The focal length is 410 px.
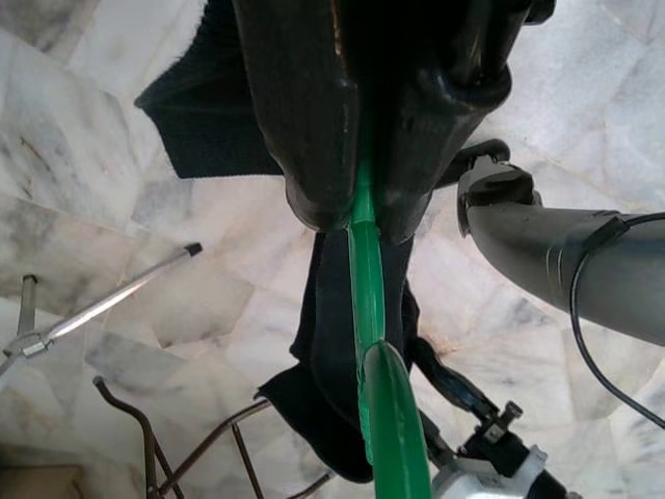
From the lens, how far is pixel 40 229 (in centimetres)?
98.1

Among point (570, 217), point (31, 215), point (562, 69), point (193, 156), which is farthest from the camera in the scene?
point (31, 215)

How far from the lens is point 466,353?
1082 millimetres

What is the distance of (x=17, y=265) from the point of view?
1.028m

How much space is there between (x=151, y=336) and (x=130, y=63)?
663mm

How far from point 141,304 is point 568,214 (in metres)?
0.999

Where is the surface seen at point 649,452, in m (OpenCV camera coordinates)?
(0.938, 0.566, 1.218)

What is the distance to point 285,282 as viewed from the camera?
100.2 centimetres

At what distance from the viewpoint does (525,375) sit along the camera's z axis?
110.5 cm

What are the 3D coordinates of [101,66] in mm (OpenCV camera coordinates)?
(-466, -393, 819)

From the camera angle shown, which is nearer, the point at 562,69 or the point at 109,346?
the point at 562,69

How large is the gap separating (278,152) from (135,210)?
0.987 meters

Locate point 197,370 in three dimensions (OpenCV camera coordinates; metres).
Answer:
(-0.375, 0.304, 1.143)

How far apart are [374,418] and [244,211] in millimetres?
893

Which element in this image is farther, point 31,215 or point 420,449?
point 31,215

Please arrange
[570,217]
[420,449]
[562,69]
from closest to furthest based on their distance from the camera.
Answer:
[420,449]
[570,217]
[562,69]

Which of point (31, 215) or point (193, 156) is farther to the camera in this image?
point (31, 215)

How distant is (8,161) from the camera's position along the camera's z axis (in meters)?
0.916

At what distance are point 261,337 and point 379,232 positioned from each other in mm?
1029

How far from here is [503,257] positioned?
0.394 metres

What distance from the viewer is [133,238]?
0.977m

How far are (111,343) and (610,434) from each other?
143.4 centimetres

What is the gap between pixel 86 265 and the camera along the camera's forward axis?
1016mm
